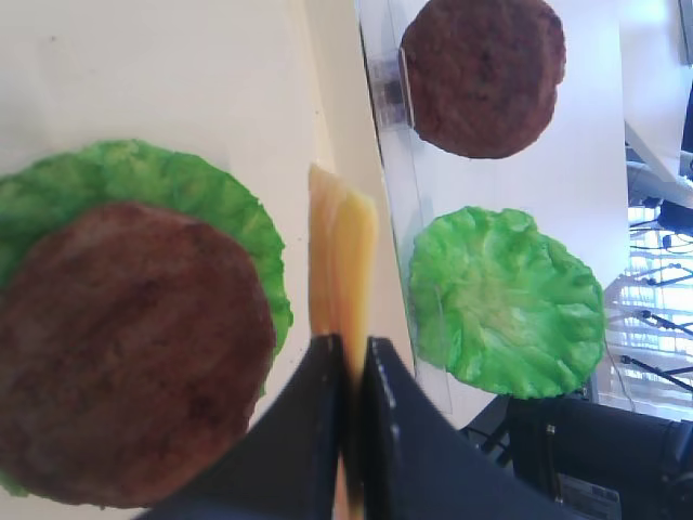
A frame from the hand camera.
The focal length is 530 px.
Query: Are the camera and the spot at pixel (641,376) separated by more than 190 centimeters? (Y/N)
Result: Y.
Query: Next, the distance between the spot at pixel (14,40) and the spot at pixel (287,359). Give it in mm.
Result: About 168 millimeters.
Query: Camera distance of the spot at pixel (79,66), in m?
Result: About 0.184 meters.
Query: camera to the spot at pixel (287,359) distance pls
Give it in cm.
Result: About 25.6 centimeters.
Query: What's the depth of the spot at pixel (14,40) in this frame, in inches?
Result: About 6.7 inches.
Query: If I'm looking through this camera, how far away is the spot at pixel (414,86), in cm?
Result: About 29.3 centimeters.
